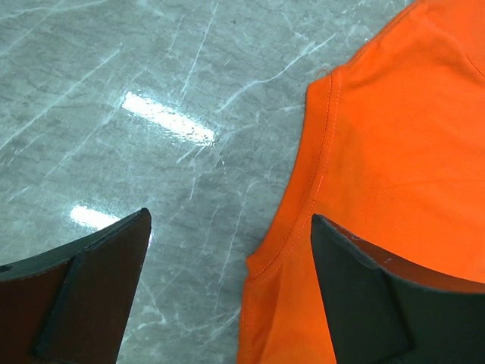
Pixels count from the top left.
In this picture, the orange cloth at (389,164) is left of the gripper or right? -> right
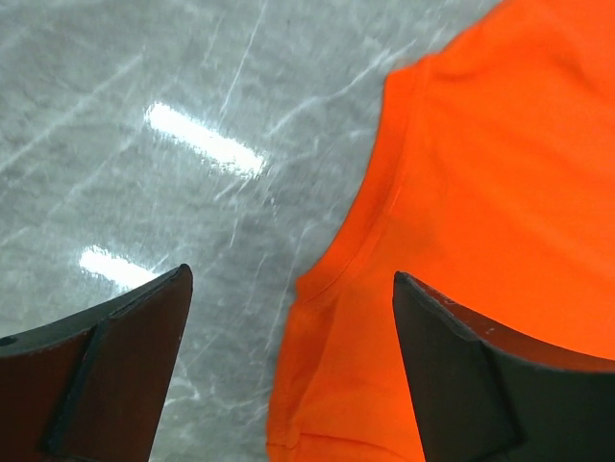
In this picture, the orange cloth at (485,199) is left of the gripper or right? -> right
